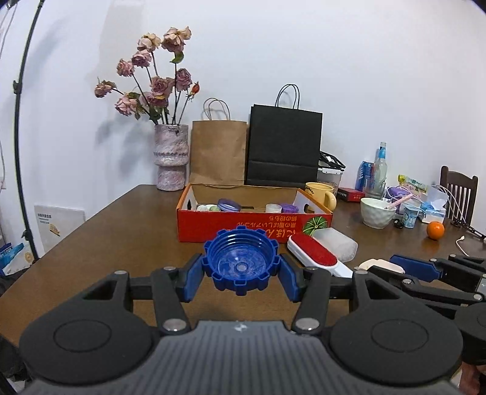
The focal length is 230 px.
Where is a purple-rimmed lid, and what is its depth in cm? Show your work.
Pixel: (225, 204)
Edge pixels: (217, 203), (241, 208)
Apparent size = √((241 - 217)² + (208 - 203)²) = 25 px
Actual size ≈ 7.0 cm
Distance = focal length · actual size / apparent size = 230 · 7.0 / 25 = 64.4 cm
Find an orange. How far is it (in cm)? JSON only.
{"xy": [436, 229], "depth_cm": 49.5}
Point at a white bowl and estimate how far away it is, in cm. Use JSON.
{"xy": [377, 217], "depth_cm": 56.4}
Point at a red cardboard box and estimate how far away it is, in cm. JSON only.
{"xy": [196, 227], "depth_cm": 43.7}
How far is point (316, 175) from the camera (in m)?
0.79
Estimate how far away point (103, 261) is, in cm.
34.2
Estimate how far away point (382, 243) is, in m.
0.50
